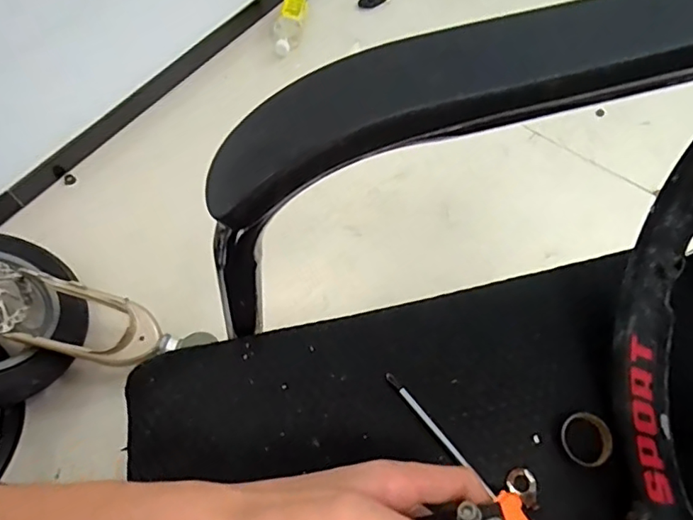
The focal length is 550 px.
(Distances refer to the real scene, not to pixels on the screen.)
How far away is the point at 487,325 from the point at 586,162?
2.532ft

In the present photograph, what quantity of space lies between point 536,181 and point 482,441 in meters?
0.766

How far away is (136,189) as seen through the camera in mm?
1030

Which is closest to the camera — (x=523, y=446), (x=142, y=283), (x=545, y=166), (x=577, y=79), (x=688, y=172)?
(x=577, y=79)

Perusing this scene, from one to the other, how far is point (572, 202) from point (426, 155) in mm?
292

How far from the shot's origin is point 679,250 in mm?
319

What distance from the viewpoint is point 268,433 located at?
0.351 m

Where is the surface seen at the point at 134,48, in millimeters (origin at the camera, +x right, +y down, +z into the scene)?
(-407, -405, 1052)

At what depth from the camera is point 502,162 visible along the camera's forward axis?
3.347 feet

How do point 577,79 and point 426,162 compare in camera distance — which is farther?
point 426,162

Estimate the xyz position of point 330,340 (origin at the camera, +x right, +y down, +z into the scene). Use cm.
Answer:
(-1.1, 5.7, 38.8)

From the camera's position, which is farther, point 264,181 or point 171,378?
point 171,378

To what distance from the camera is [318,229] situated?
94.4 cm

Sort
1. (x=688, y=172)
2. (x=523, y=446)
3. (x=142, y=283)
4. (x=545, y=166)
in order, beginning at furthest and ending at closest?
(x=545, y=166), (x=142, y=283), (x=523, y=446), (x=688, y=172)

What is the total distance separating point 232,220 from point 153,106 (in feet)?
3.136

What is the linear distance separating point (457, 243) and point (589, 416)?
645mm

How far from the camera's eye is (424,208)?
971 millimetres

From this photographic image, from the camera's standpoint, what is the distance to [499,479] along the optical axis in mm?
339

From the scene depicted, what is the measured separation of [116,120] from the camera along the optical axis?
3.475 feet

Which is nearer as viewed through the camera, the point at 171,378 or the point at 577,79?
the point at 577,79

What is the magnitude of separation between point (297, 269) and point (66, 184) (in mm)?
473

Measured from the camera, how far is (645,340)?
1.111 ft

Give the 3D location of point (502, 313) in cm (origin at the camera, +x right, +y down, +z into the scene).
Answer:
(11.3, 3.9, 39.7)
